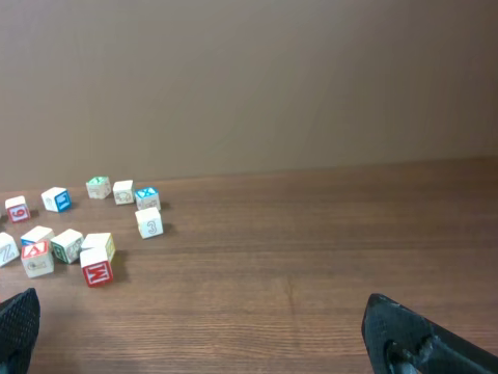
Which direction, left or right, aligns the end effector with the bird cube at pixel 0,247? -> left
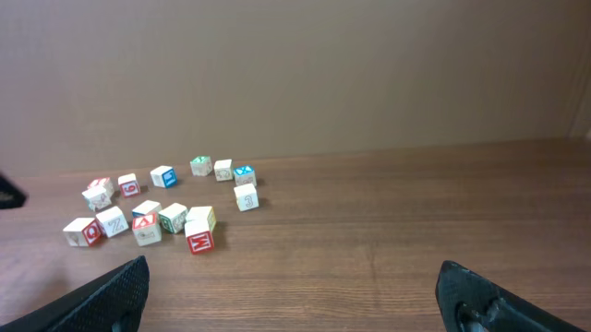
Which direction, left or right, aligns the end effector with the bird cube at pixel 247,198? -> left
